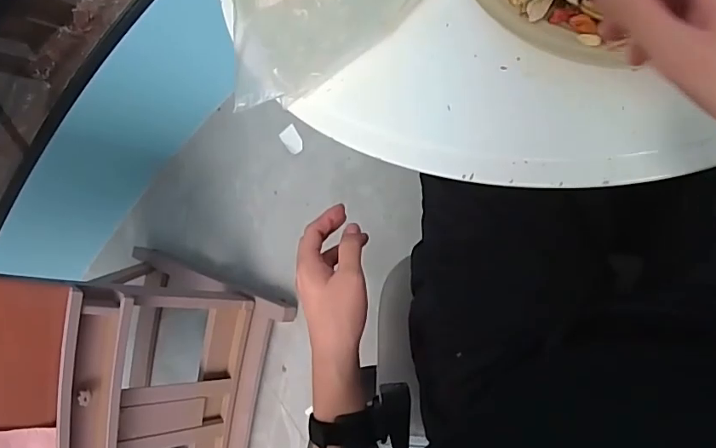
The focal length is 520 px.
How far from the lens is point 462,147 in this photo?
449mm

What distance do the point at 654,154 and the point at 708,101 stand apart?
0.20 m

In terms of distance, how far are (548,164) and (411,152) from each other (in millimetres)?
122

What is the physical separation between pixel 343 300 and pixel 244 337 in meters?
0.77

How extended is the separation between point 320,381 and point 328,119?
0.811 feet

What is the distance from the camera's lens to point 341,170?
121.0 cm

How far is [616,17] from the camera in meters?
0.21

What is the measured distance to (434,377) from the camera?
1.967ft

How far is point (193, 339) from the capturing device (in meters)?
1.55

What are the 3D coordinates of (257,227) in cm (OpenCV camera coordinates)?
(-25.4, 0.6, 130.3)

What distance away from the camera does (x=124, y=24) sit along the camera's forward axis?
101.3 centimetres

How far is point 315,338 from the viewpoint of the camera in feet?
1.50

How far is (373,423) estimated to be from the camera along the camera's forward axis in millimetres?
456

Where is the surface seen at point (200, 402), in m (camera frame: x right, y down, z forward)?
(-0.360, 0.376, 1.069)

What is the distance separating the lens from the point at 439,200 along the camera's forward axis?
60.0 centimetres

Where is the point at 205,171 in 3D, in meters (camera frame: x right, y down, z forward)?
(-0.420, -0.146, 1.388)
